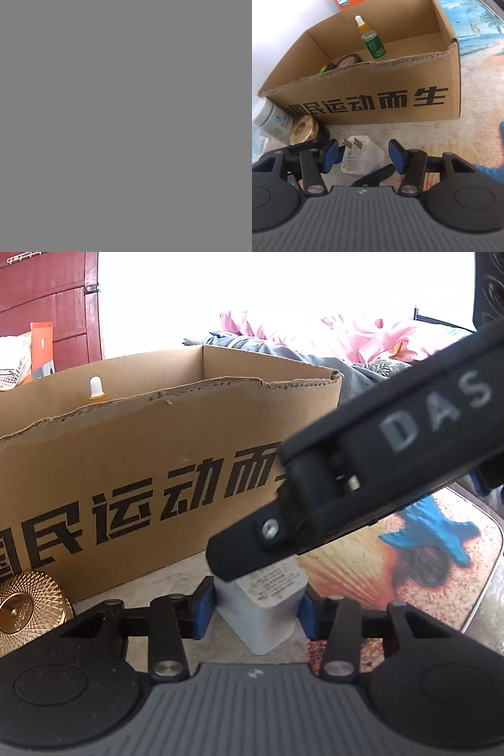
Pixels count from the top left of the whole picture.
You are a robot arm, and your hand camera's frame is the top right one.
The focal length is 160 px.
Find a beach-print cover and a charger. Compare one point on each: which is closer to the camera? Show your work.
Beach-print cover: at (487, 81), depth ≈ 17.3 cm
Charger: at (360, 156), depth ≈ 13.8 cm
Compare the depths: 13.8 < 17.3
Answer: charger
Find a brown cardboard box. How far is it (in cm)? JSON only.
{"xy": [381, 100], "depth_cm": 17.0}
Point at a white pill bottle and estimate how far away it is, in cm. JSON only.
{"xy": [271, 119], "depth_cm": 22.5}
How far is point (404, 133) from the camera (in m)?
0.198
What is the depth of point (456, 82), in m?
0.119
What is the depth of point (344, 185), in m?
0.193
